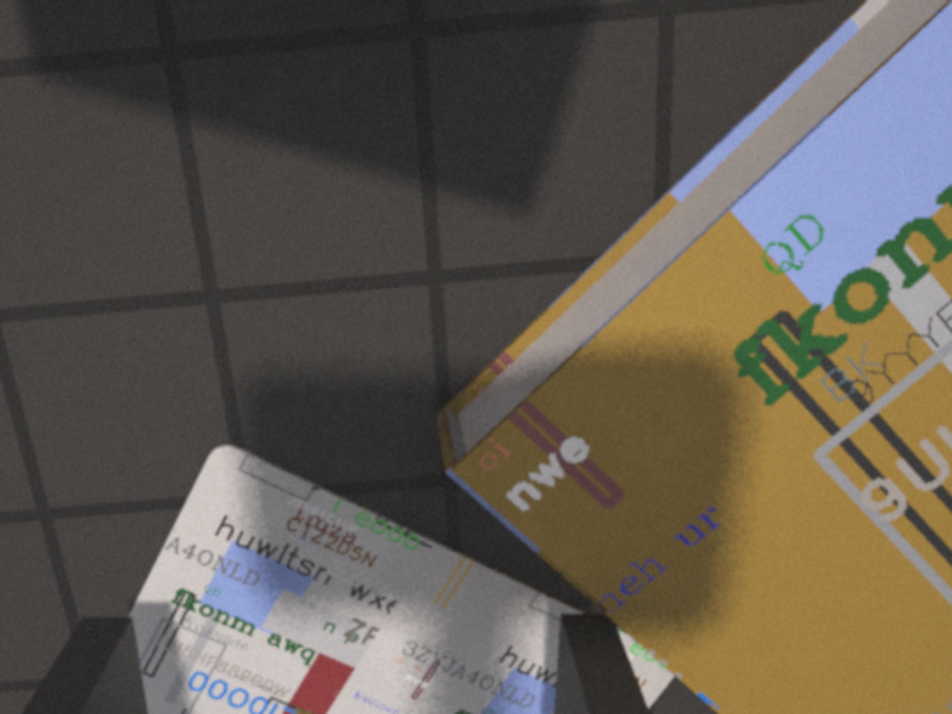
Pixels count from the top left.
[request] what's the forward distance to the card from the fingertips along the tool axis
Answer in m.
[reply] 0.014 m
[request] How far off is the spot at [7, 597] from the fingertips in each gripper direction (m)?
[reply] Left: 0.056 m, then up: 0.003 m, then forward: 0.013 m
